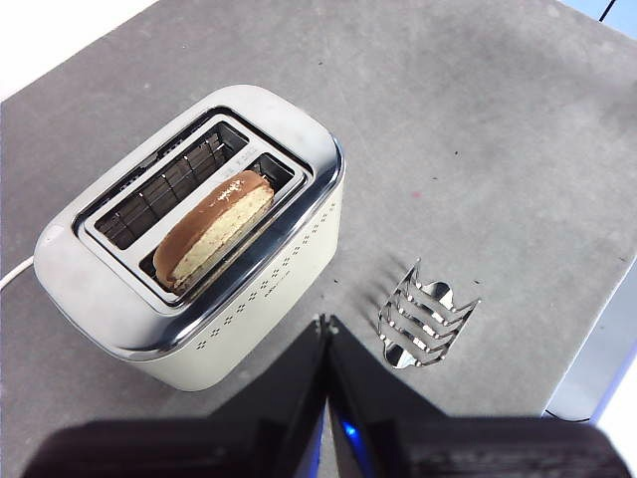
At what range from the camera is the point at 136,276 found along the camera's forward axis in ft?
1.10

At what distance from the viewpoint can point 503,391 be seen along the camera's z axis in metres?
0.48

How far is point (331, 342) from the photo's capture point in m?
0.11

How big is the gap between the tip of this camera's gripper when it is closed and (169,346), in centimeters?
22.1

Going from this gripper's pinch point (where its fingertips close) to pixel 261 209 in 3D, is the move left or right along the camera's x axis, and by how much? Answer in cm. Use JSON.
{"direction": "left", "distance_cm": 5.1}

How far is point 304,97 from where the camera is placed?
0.66 meters

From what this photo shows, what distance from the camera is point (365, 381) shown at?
3.57 inches

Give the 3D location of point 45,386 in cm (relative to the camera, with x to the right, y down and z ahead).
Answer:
(-29.4, 15.4, 47.5)

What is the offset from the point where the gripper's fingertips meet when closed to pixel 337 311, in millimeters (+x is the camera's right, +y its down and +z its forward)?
(14, 55, 382)

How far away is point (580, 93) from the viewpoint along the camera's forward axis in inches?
26.12

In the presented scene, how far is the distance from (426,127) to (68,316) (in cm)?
49.5

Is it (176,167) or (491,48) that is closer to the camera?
(176,167)

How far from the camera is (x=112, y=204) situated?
366 millimetres

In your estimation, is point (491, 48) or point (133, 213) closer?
point (133, 213)

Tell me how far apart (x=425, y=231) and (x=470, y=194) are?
83mm

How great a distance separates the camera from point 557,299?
20.63 inches

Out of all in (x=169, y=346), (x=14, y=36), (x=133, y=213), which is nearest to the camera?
(x=169, y=346)

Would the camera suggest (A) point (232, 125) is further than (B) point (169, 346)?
Yes

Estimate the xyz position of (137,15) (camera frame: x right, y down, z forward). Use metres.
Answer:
(-0.298, -0.356, 0.720)

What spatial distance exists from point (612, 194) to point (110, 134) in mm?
666

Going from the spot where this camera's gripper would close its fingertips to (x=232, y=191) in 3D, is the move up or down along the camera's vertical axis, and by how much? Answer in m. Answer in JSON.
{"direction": "up", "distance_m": 0.062}

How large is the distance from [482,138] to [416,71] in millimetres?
150

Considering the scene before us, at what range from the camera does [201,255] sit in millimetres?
315

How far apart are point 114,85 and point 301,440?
2.261ft

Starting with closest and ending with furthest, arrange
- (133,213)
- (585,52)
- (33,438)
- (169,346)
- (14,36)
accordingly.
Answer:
1. (169,346)
2. (133,213)
3. (33,438)
4. (14,36)
5. (585,52)

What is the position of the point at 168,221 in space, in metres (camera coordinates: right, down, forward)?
(-0.124, -0.014, 0.358)

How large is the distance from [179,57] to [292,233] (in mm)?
462
